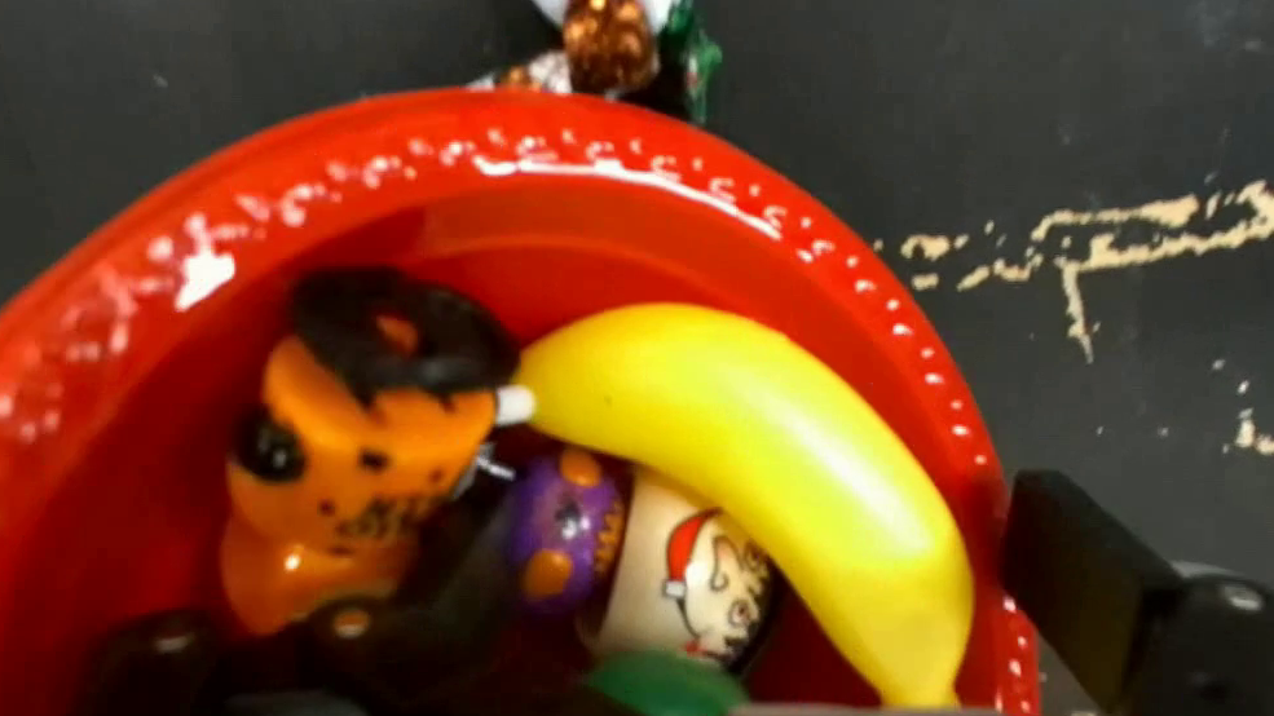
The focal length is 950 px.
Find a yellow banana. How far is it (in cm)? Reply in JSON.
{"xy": [674, 388], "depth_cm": 13.4}
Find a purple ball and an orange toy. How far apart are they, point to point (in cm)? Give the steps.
Purple ball: at (565, 494), depth ≈ 14.4 cm
Orange toy: at (370, 420), depth ≈ 12.0 cm
Gap in the image plane ≈ 2.7 cm
Depth gap = 14.4 − 12.0 = 2.4 cm
Distance = √(gap in the image plane² + depth gap²) = √(2.7² + 2.4²) = 3.6 cm
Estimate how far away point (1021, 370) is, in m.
0.182
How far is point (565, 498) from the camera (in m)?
0.144
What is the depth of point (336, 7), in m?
0.151
